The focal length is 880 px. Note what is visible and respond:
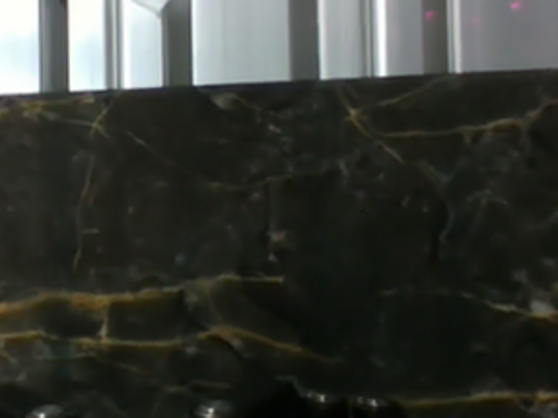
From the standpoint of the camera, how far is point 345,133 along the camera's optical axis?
273 mm

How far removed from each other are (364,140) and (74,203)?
0.09 m

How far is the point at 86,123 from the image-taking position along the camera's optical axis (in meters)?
0.27

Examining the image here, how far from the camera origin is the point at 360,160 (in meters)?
0.27

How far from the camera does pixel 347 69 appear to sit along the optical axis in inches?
10.78

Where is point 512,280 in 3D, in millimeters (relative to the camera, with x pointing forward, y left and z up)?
(276, -68, -21)

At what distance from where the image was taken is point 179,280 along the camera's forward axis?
272 mm

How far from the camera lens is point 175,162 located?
0.27m

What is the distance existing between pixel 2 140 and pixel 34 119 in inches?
0.48

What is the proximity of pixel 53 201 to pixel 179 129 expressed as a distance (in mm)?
46

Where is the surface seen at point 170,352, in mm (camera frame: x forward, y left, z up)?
(272, 34, -44)

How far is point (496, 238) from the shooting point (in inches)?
10.83

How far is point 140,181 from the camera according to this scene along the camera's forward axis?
27.1 centimetres

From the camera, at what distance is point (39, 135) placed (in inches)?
10.60

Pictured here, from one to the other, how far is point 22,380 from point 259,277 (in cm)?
8.1

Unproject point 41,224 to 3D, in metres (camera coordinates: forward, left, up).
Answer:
(0.270, 0.074, -0.005)

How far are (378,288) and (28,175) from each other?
0.11 meters

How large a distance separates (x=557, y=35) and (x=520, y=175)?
0.04 m
